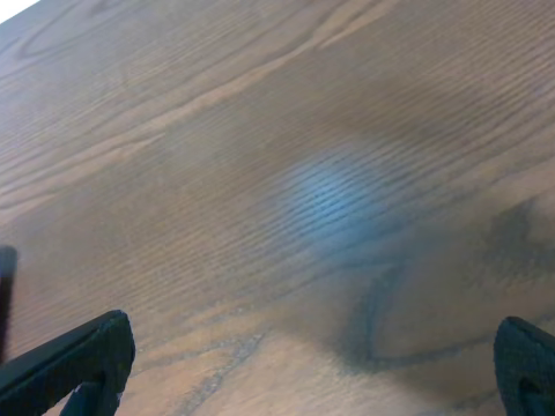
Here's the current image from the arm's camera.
Q1. The point at x=326, y=170 or the point at x=96, y=203: which one is nearer the camera?
A1. point at x=326, y=170

Q2. camera to the point at x=431, y=230 distance pls
Use meters. A rough figure will do.
A2. 0.19

Q3. The point at x=505, y=290 or the point at x=370, y=45, which one's closer?
A3. point at x=505, y=290

Q4. Check whether the distance from the camera to the point at x=310, y=188 is below 0.32 metres. True or false?
A4. true

Q5. How far from the camera would you say the point at x=552, y=157 is? Use meters. A rough figure will do.
A5. 0.19

